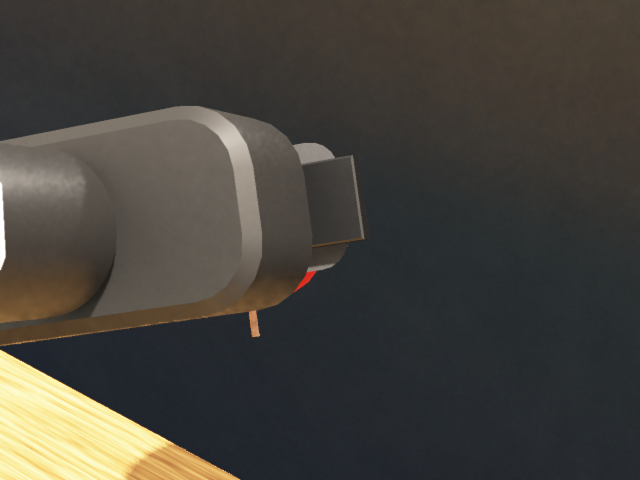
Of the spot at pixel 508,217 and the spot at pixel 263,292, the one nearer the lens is the spot at pixel 263,292.
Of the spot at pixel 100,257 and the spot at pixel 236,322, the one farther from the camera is the spot at pixel 236,322.
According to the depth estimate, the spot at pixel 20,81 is 0.988 meters from the camera.
